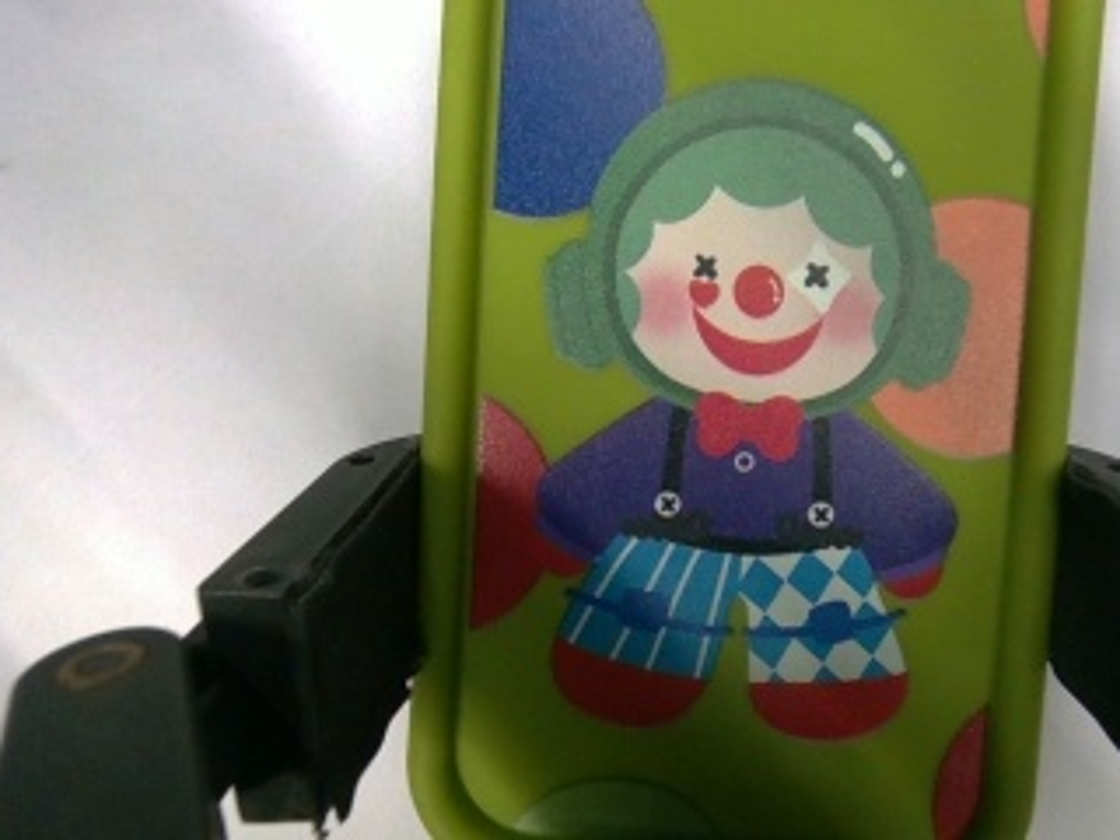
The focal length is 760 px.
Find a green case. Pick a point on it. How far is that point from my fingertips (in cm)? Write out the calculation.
Where the fingertips would meet: at (712, 464), depth ≈ 11.2 cm
Green case: at (750, 435), depth ≈ 7.6 cm
Forward = object depth - fingertip depth = 7.6 - 11.2 = -3.6 cm
Right of the fingertips ≈ 0.1 cm
Down from the fingertips ≈ -0.5 cm
Total distance = √(forward² + right² + down²) = √((-3.6)² + 0.1² + (-0.5)²) = 3.6 cm
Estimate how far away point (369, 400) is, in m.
0.103
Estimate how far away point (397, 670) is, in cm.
7.5
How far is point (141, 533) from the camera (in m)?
0.105
